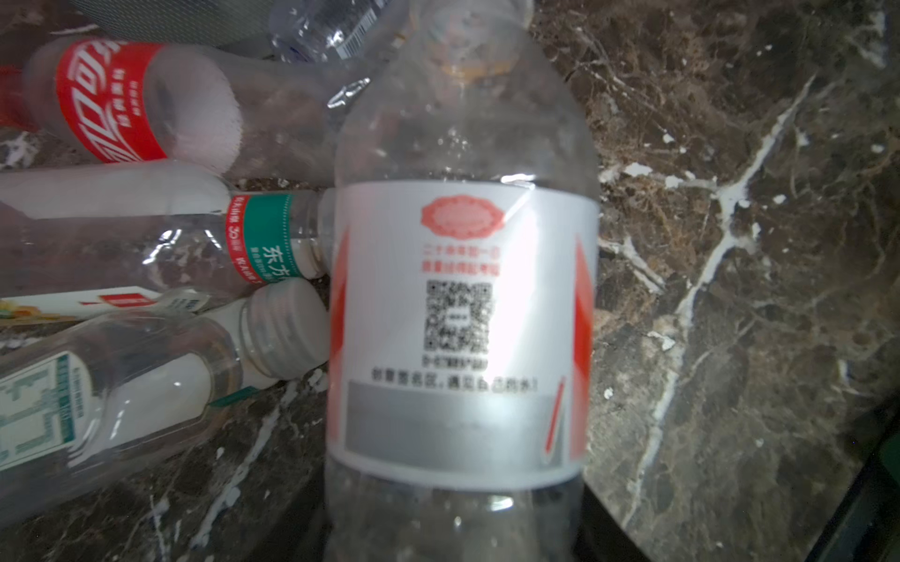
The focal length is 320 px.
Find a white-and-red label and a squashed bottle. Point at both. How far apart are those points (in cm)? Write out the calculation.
White-and-red label: pixel (101, 69), depth: about 14.5 cm
Squashed bottle: pixel (117, 393), depth: about 11.6 cm
Difference across the image: about 13.5 cm
Depth difference = 14.5 - 11.6 = 2.9 cm
Distance = sqrt(difference across the image^2 + depth difference^2) = sqrt(13.5^2 + 2.9^2) = 13.8 cm
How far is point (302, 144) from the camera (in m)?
0.147
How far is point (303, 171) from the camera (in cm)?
15.8
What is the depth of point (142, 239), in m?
0.128
